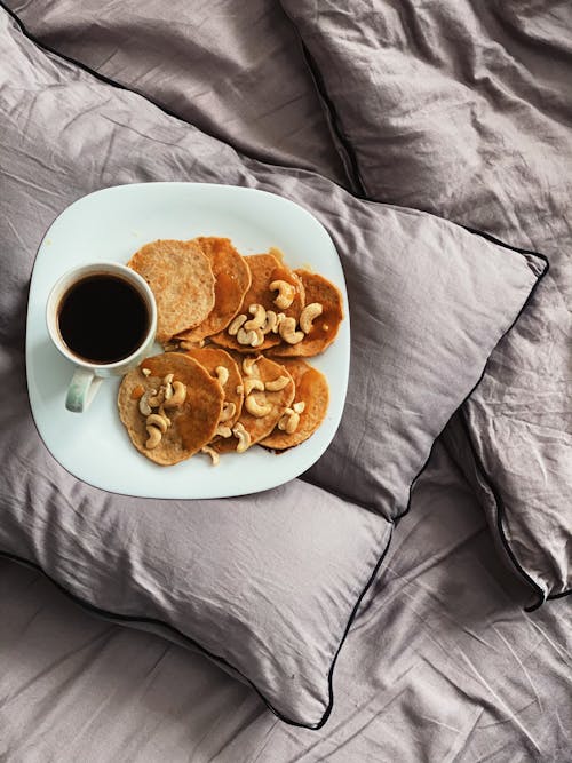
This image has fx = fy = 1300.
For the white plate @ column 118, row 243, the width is 26 cm.
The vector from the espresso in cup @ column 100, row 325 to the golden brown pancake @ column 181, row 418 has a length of 10 cm.
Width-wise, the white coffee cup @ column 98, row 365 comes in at 8 cm.
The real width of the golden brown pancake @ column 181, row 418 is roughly 9 cm.
